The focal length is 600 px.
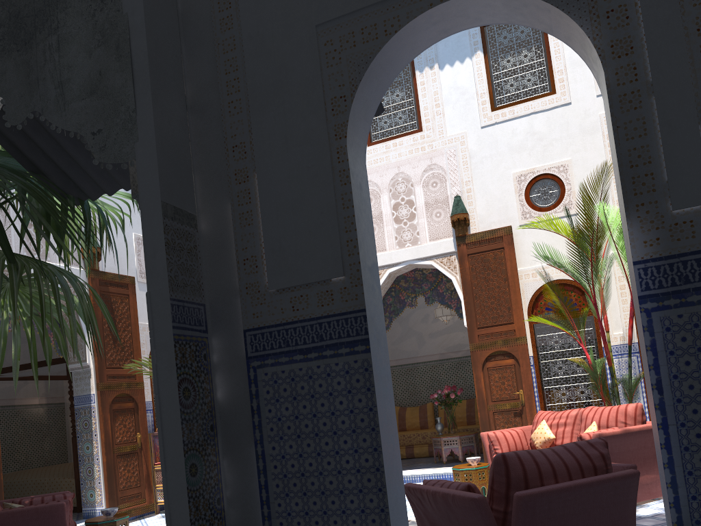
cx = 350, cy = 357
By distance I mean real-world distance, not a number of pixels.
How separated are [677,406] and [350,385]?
2.79 ft

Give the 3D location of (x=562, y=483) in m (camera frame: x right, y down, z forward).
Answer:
(0.78, 0.46, 2.20)

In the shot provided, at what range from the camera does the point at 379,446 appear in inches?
67.9

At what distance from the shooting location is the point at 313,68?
1832 millimetres

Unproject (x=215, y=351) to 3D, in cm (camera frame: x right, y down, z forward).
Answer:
(-44, -2, 196)

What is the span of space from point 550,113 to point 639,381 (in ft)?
9.32

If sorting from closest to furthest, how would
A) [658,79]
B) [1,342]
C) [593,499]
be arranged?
[658,79]
[593,499]
[1,342]

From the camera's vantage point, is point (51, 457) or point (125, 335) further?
point (51, 457)

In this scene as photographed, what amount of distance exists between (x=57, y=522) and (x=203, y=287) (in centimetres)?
224

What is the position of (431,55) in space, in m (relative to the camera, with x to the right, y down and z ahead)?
(0.88, -3.28, 6.50)

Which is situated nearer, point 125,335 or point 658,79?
point 658,79

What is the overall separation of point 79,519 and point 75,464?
753 mm

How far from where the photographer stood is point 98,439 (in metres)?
5.81

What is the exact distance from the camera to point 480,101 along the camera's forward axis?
247 inches

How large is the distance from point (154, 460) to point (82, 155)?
413cm

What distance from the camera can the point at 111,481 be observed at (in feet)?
19.0

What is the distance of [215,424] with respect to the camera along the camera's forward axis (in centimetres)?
193

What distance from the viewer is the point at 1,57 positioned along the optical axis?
1.95 meters

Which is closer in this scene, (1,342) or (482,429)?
(1,342)

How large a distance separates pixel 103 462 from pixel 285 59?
4882 mm

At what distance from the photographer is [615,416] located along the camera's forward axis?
4.41 metres

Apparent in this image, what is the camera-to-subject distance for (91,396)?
5857 mm

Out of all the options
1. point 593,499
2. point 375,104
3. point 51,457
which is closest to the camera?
point 375,104
